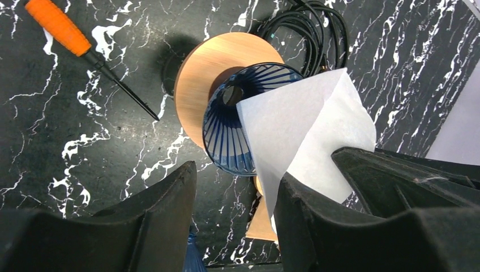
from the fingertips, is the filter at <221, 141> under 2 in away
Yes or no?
No
